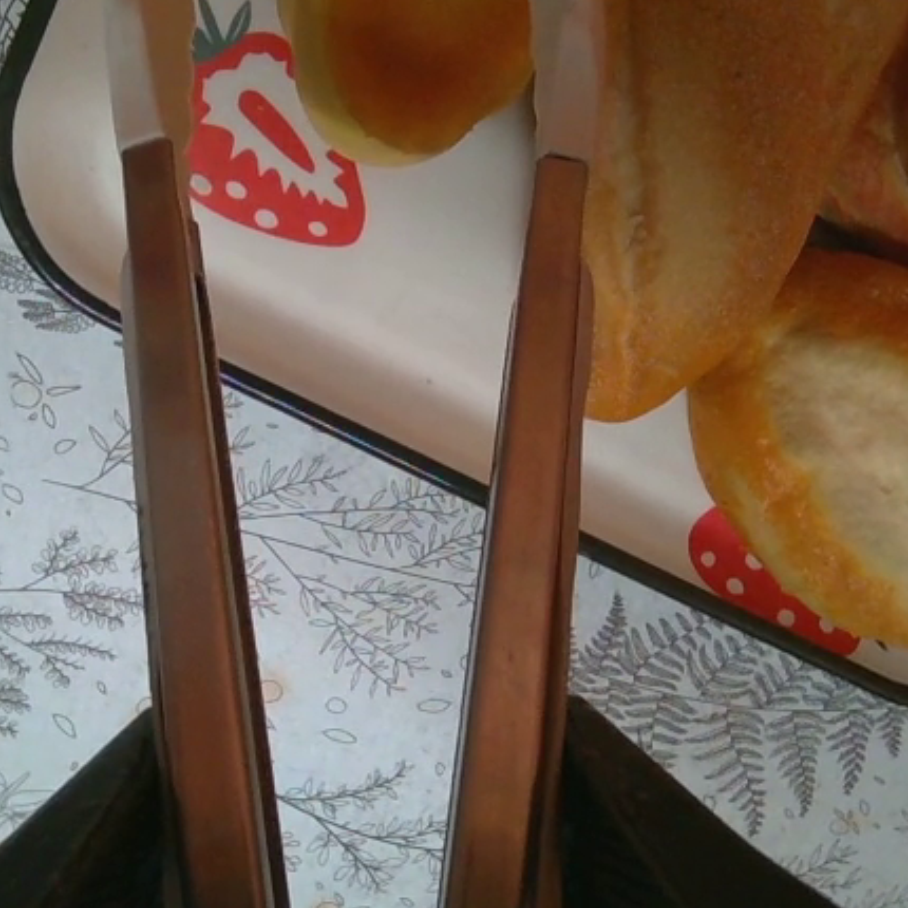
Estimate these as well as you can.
the depth at the small golden roll at <856, 431>, in centimetres? Roughly is fine. Answer in JSON.
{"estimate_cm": 20}
Is my end effector aligned on the strawberry-print tray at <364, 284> inside 3.1 centimeters? Answer in JSON.
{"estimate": true}
Still short of the strawberry-print tray after the jaws advance 30 centimeters straight ahead? Answer in JSON.
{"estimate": false}
If the gripper were to line up with the small golden roll at <856, 431>, would it shift left or right? Answer in JSON.
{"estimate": "right"}
